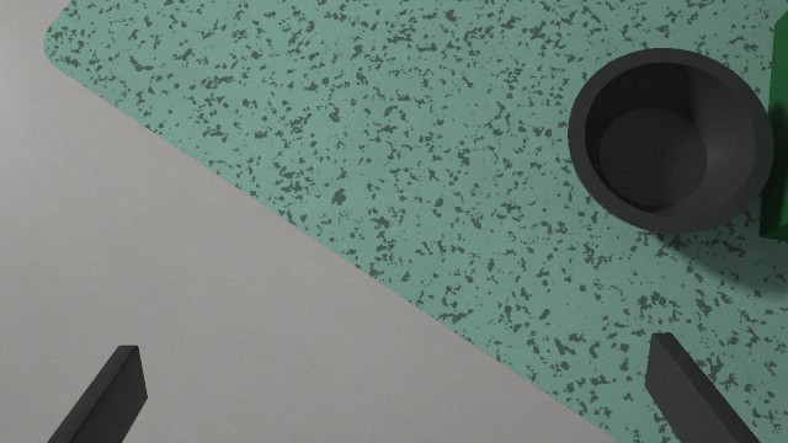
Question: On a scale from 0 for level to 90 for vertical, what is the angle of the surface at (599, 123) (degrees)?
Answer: Approximately 59°.

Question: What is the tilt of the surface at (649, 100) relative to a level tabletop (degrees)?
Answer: Approximately 56°.

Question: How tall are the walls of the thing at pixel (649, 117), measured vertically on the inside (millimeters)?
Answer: Approximately 14 millimeters.

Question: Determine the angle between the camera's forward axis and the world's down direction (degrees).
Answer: Approximately 15°.

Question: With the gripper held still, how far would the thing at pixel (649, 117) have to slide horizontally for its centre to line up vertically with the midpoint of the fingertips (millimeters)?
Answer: Approximately 95 millimeters.

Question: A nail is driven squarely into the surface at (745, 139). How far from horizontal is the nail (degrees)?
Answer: Approximately 20°.

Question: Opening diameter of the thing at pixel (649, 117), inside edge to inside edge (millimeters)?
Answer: Approximately 45 millimeters.

